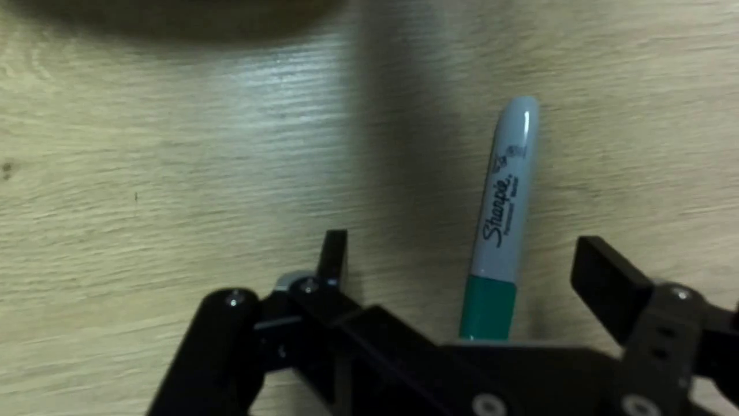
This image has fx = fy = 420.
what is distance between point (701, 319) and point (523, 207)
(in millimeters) 95 millimetres.
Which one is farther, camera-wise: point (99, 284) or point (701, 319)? Point (99, 284).
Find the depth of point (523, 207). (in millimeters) 193 millimetres.
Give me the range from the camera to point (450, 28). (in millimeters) 212 millimetres.
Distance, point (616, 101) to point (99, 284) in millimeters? 266 millimetres.
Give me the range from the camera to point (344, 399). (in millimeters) 101 millimetres.
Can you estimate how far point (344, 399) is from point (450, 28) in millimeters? 182 millimetres.
